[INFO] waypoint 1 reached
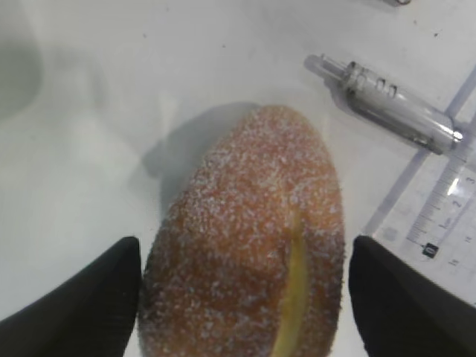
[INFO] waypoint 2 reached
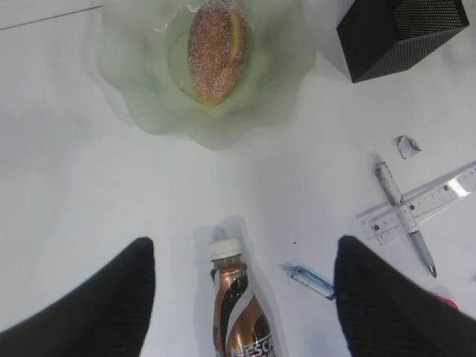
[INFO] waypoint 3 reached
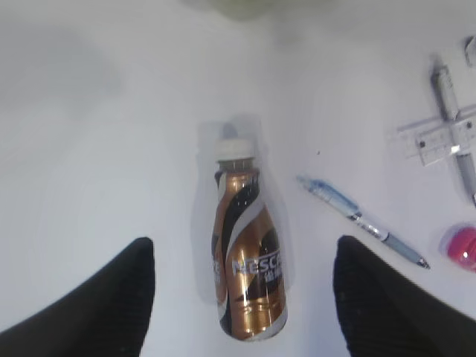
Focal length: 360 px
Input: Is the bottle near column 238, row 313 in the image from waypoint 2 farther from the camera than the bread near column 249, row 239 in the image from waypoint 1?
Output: Yep
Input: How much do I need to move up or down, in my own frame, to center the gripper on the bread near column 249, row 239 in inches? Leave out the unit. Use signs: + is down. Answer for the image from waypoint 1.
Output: -0.8
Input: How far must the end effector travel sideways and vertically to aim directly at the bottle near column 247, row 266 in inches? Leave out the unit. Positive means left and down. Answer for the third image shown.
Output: -0.1, 3.9
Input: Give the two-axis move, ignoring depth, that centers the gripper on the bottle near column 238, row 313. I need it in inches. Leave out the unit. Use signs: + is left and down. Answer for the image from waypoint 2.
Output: 0.1, 7.1
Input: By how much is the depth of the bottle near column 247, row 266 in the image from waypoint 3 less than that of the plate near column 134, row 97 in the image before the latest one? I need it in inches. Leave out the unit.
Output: 3.3
